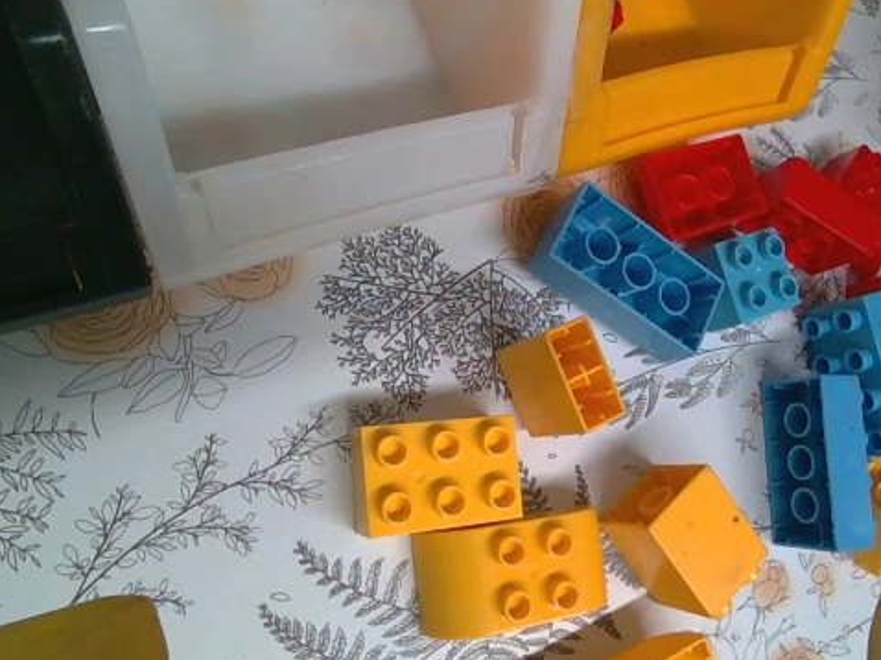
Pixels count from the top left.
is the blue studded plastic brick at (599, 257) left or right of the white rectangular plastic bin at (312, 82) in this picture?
right

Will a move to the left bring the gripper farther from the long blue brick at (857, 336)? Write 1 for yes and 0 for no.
1

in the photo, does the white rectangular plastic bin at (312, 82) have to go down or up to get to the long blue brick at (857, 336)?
down

